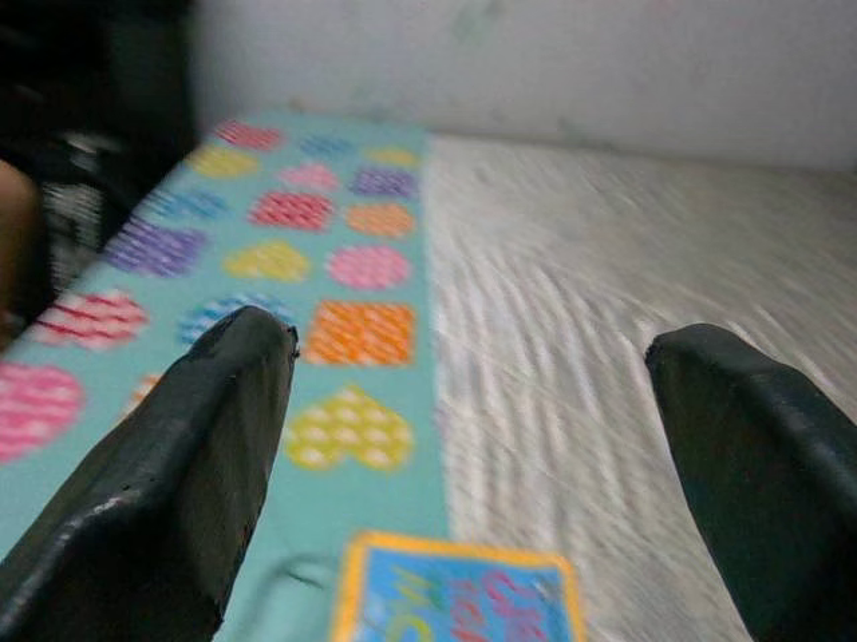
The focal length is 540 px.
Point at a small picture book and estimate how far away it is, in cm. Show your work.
Position in the image: (409, 589)
Edges: (340, 587), (575, 587)
Span in the image = 575 - 340 = 235 px
True span ≈ 18.3 cm
Distance = focal length * true span / span in the image = 540 * 18.3 / 235 = 42.1 cm
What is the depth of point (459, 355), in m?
0.667
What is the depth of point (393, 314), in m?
0.725
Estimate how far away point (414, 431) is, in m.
0.555
